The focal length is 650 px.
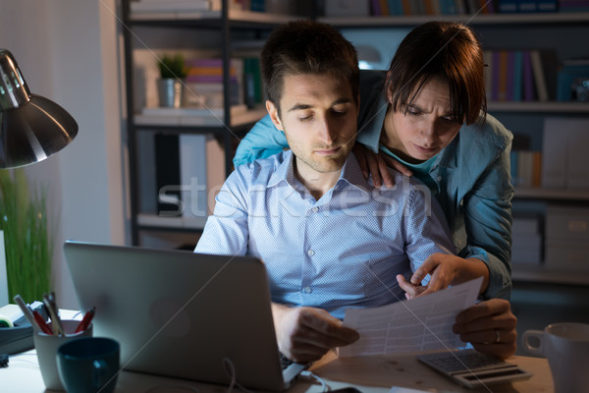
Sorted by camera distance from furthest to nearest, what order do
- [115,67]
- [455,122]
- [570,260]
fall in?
[570,260], [115,67], [455,122]

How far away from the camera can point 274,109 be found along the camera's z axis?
1.58 meters

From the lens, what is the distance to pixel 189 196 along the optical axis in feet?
8.67

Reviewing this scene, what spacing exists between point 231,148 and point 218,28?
793 millimetres

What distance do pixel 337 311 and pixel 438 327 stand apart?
15.4 inches

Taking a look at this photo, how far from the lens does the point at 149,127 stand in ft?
8.49

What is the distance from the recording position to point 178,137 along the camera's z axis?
8.59 ft

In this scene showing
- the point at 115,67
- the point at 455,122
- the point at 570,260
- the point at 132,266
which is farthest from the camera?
the point at 570,260

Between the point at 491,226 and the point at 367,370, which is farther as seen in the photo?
the point at 491,226

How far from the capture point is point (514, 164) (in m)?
3.10

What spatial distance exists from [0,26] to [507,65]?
2150 millimetres

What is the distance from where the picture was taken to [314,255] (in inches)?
57.9

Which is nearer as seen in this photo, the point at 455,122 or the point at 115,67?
the point at 455,122

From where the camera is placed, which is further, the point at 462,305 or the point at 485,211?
the point at 485,211

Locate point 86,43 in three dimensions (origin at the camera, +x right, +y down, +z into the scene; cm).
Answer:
(-79, -58, 245)

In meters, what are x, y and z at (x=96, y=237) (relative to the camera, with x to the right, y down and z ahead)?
(-0.79, 0.16, 2.60)

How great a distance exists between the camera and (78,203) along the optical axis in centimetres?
256

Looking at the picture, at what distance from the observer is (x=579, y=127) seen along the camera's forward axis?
9.65ft

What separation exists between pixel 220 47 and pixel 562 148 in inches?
68.2

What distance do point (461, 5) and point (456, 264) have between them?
2066 millimetres

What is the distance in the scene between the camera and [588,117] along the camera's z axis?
301cm

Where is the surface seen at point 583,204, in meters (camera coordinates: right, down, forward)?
(1.38, 0.04, 3.09)

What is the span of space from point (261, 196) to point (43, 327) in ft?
2.12
